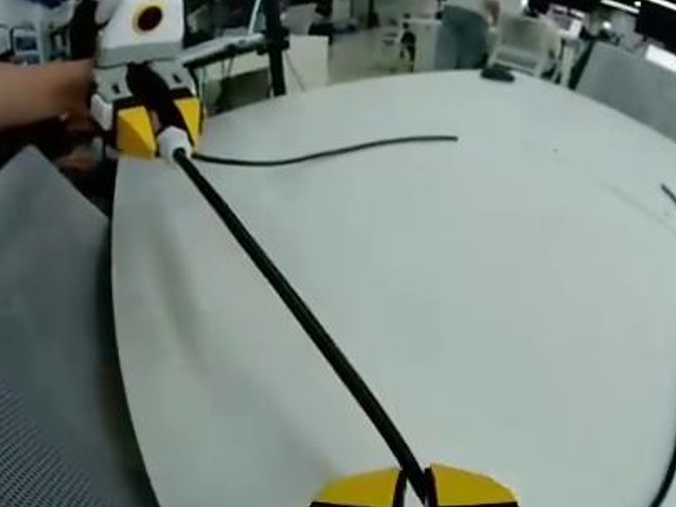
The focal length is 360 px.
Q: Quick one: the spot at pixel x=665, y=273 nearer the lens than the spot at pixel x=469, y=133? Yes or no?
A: Yes.
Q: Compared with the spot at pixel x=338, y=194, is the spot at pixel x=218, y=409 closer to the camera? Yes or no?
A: Yes.
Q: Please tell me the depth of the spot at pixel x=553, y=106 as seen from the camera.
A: Roughly 65.9 centimetres.
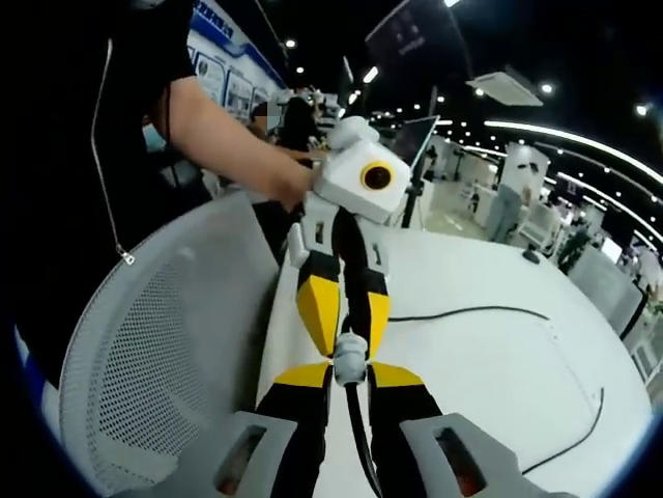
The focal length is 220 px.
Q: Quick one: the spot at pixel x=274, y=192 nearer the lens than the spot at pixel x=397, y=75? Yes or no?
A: Yes.
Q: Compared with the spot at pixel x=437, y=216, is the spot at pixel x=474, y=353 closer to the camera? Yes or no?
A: Yes.
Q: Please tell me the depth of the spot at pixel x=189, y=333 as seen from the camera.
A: Roughly 18.2 centimetres.
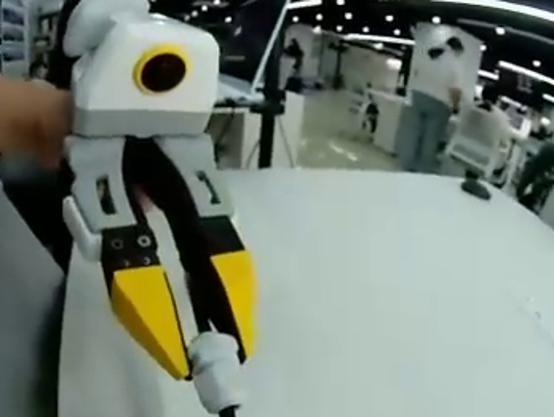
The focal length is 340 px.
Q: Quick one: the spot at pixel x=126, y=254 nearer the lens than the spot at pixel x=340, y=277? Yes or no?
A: Yes.
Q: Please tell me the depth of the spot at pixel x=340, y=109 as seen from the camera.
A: Roughly 527.4 centimetres.
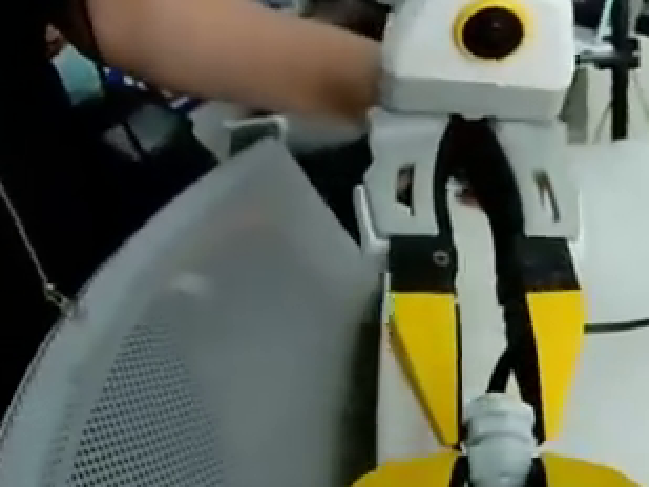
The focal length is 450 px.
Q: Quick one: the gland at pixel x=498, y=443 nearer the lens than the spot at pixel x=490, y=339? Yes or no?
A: Yes.
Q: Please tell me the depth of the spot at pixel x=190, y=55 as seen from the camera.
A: Roughly 27.9 centimetres.
